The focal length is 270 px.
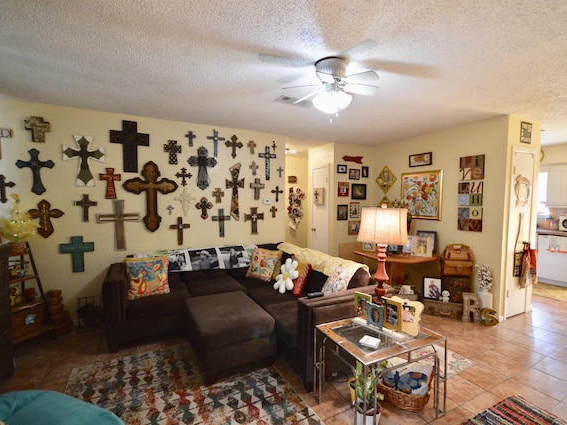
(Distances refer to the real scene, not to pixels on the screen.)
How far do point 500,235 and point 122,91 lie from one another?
4.44 metres

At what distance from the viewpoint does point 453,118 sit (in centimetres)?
325

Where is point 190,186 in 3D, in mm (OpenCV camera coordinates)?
(-1263, -355, 3740)

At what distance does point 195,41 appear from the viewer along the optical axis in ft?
5.72

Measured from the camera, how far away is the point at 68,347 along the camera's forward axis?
9.11 feet

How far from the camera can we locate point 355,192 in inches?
195

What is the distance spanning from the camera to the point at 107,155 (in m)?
3.32

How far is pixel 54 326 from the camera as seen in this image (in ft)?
9.60

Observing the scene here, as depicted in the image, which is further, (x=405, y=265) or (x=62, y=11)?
(x=405, y=265)

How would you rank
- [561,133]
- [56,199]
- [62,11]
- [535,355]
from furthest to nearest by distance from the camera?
[561,133] → [56,199] → [535,355] → [62,11]

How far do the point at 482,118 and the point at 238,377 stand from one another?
3.90 meters

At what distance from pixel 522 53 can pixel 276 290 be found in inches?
113

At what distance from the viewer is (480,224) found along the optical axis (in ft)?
11.2

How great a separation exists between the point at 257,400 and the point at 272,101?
265cm

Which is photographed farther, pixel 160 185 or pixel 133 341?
pixel 160 185

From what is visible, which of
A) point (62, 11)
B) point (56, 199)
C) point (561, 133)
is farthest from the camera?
point (561, 133)

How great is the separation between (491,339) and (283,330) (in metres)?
2.37

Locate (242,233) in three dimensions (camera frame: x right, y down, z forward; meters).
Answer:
(-0.61, 0.32, 4.12)

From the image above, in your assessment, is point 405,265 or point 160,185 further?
point 405,265

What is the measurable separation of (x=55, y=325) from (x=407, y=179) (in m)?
4.98

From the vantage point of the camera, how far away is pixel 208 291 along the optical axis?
3.09 metres

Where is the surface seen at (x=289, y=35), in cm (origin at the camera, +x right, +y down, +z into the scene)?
(4, -107, 164)

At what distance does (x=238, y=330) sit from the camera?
221cm
